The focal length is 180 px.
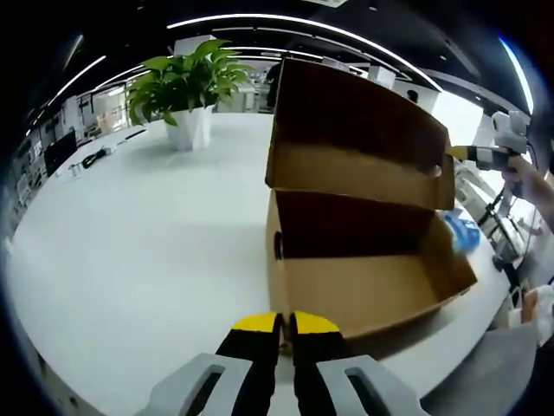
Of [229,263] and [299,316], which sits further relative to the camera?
[229,263]

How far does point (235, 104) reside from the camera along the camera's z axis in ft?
8.044

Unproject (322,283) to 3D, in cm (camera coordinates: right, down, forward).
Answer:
(4.4, 7.1, 21.4)

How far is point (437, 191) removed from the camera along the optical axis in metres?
0.250

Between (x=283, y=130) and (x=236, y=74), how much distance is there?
44.2cm

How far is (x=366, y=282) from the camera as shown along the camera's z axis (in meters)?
0.220

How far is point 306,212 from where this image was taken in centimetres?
22.1

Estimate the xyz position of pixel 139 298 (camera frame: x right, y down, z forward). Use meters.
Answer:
(-0.183, 0.091, 0.160)

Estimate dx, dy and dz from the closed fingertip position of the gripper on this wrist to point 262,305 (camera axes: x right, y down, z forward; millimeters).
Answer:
(-24, 41, 70)

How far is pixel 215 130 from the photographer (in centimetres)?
56.6

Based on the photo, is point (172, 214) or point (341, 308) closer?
point (341, 308)

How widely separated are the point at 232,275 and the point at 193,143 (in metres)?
0.430

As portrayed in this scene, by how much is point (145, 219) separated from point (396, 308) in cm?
41.5

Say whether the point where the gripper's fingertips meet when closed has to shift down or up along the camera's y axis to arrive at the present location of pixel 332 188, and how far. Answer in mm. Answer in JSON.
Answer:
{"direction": "up", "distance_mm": 96}

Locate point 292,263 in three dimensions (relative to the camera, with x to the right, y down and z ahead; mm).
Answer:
(8, 49, 231)

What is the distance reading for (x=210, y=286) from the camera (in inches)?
7.79

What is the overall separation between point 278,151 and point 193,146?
0.381 m

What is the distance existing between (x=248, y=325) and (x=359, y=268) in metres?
0.193

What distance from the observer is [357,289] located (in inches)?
8.34

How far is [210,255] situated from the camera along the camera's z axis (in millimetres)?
229

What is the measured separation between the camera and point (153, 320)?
0.149 m

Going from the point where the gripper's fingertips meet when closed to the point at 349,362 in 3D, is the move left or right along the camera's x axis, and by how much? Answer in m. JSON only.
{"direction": "right", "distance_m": 0.027}

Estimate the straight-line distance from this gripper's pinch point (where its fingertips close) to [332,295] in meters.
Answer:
0.104

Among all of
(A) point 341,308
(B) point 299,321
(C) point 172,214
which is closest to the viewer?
(B) point 299,321

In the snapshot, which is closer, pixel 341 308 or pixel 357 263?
pixel 341 308

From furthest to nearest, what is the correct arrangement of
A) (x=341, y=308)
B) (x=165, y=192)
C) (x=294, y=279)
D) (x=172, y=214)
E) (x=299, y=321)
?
(x=165, y=192) → (x=172, y=214) → (x=294, y=279) → (x=341, y=308) → (x=299, y=321)

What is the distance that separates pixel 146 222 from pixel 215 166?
204 millimetres
